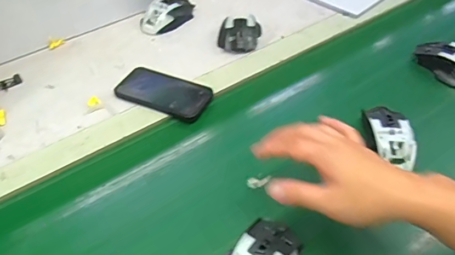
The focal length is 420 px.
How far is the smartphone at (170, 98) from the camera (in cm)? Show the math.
Edge pixels: (122, 80), (206, 107)
Physical size across the line of sight ≈ 13.9 cm
Size in the image = √((206 - 122)² + (107 - 80)²) = 88 px
Distance from the camera = focal length · physical size / size in the image = 420 · 13.9 / 88 = 66.3 cm
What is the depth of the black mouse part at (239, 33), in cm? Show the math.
Edge pixels: (218, 33), (261, 33)
Physical size across the line of sight ≈ 7.8 cm
Size in the image = 261 - 218 = 43 px
Distance from the camera = focal length · physical size / size in the image = 420 · 7.8 / 43 = 76.2 cm
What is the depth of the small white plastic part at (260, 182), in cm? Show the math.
Edge pixels: (246, 183), (270, 180)
Physical size across the line of sight ≈ 3.2 cm
Size in the image = √((270 - 246)² + (183 - 180)²) = 24 px
Distance from the camera = focal length · physical size / size in the image = 420 · 3.2 / 24 = 56.0 cm
